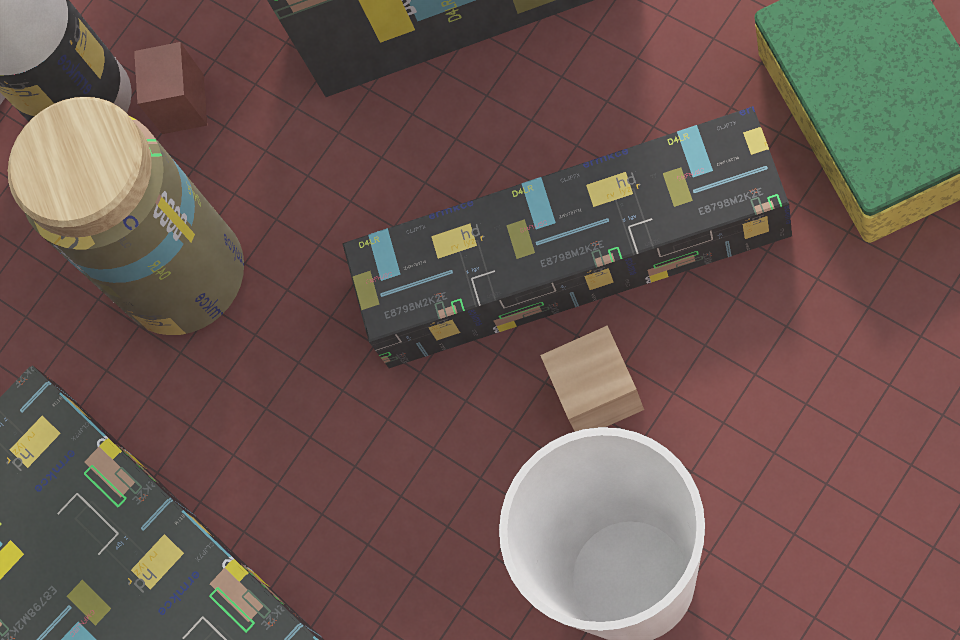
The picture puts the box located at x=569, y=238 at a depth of 0.811 m.
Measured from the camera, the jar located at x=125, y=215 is 0.758 m away.
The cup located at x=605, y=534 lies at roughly 0.803 m from the camera.
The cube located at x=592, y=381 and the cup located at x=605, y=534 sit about 0.064 m from each other.
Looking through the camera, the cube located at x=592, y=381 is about 0.797 m away.
